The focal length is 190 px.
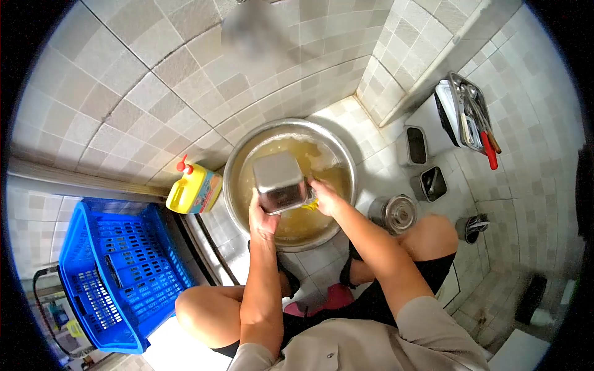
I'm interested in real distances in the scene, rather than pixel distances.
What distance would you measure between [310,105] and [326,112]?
0.11 m

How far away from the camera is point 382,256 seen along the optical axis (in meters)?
0.34

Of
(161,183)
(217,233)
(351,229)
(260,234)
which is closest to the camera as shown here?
(351,229)

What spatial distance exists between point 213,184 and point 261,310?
19.39 inches

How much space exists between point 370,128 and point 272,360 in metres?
0.88

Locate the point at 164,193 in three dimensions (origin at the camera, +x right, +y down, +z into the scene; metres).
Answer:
(-0.551, 0.003, 0.637)

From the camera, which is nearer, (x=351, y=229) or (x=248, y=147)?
(x=351, y=229)

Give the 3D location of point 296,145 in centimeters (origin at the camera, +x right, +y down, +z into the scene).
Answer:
(-1.1, -17.7, 69.6)

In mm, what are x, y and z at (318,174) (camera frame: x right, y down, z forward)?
(69, -65, 677)

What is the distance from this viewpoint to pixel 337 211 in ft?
1.53

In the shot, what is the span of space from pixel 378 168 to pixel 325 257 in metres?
0.44

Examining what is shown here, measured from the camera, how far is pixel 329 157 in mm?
685

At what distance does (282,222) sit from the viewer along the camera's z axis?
2.295 ft

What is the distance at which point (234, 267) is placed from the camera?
0.76 metres

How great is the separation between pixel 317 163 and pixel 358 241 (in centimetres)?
35.7

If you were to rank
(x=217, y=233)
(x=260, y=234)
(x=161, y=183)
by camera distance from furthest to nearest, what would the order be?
(x=217, y=233), (x=161, y=183), (x=260, y=234)

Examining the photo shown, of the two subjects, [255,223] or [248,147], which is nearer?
[255,223]

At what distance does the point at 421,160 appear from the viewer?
0.64 metres

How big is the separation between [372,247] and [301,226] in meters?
0.35

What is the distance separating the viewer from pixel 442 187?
0.65 m

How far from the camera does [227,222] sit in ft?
2.49

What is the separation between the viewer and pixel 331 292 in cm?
73.6
